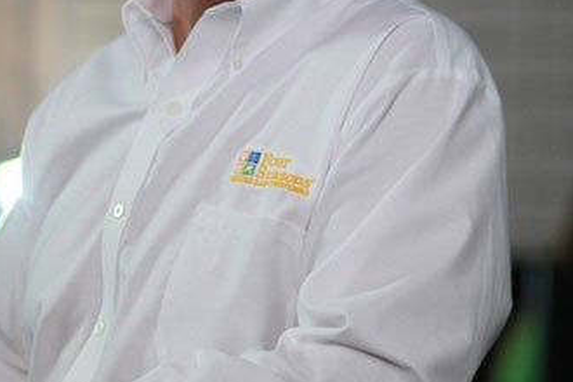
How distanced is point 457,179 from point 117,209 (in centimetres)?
34

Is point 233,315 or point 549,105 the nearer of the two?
point 233,315

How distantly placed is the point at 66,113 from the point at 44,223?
4.1 inches

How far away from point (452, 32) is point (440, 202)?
0.61ft

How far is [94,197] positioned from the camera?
1.63 metres

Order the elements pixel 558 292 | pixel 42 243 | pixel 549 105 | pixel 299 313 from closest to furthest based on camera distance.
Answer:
pixel 299 313 < pixel 42 243 < pixel 558 292 < pixel 549 105

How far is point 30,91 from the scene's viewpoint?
17.0 feet

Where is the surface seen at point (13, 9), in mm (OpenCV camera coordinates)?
(-770, -512, 5192)

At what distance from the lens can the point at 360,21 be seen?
150cm

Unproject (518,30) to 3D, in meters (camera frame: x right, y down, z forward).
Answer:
(0.68, -0.47, 5.36)

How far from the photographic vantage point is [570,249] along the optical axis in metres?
4.00

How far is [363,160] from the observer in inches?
53.1

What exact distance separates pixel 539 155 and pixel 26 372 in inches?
147

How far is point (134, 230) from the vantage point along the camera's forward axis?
59.4 inches

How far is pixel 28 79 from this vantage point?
17.0 feet

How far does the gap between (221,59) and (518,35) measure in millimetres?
3892

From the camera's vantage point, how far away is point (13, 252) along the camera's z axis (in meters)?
1.73

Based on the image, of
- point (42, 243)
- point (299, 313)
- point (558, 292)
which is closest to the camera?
point (299, 313)

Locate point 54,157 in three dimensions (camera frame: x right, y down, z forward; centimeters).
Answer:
(-21, -3, 169)

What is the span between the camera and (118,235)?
1513 mm

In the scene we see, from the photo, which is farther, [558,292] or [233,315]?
[558,292]

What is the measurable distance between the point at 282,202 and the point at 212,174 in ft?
0.33
